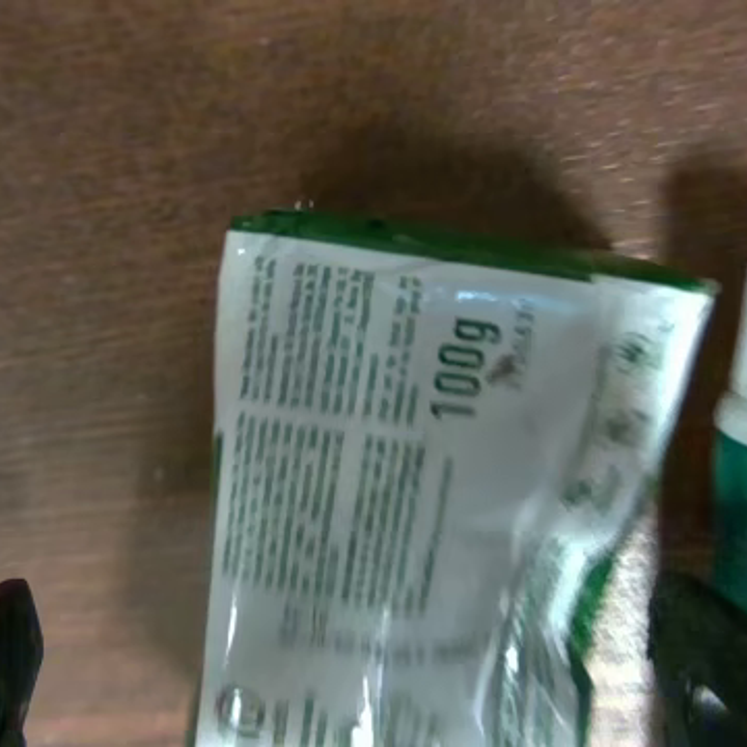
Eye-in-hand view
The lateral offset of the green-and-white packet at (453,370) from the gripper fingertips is 14 mm right.
